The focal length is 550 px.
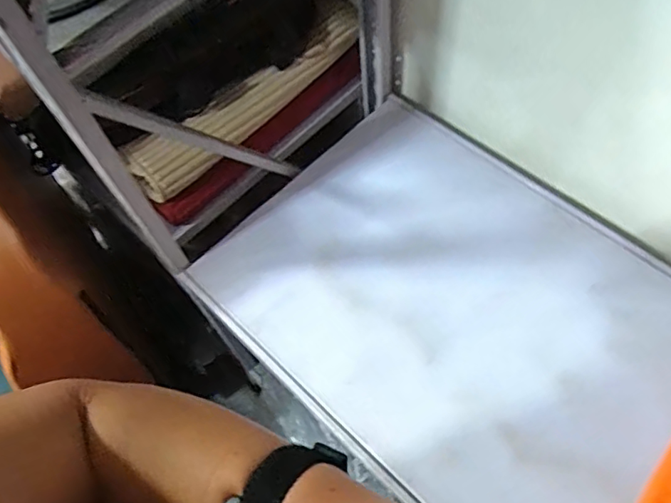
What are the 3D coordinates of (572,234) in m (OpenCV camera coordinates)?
(0.362, -0.025, 0.837)

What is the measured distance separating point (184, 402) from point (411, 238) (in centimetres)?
56.1

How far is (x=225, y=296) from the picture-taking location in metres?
0.82

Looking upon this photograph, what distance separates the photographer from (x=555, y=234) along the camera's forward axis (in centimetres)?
83.6

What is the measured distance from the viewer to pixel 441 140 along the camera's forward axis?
37.37 inches

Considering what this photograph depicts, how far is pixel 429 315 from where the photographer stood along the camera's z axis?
0.75 metres

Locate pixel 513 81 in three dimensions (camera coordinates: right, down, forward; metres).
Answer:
(0.264, -0.251, 0.818)

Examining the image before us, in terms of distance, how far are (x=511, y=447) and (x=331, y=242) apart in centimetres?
37.5

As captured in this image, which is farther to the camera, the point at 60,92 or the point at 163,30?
the point at 163,30

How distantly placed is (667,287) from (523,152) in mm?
300

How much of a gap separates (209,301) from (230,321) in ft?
0.15

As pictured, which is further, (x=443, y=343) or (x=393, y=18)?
(x=393, y=18)

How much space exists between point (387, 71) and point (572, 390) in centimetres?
59.3

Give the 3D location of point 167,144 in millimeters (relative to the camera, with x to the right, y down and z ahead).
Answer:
(-245, -155, 802)

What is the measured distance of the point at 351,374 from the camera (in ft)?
2.44

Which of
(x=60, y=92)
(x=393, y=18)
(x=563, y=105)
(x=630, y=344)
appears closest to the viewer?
(x=60, y=92)

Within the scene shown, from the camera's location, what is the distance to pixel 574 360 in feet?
2.29

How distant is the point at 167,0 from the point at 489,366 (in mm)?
583

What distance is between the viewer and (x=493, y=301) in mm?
755

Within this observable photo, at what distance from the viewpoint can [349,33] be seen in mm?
954

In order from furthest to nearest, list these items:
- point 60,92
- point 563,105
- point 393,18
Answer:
point 393,18, point 563,105, point 60,92

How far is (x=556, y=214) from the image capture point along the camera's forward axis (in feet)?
2.86

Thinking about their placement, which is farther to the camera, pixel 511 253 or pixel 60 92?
pixel 511 253
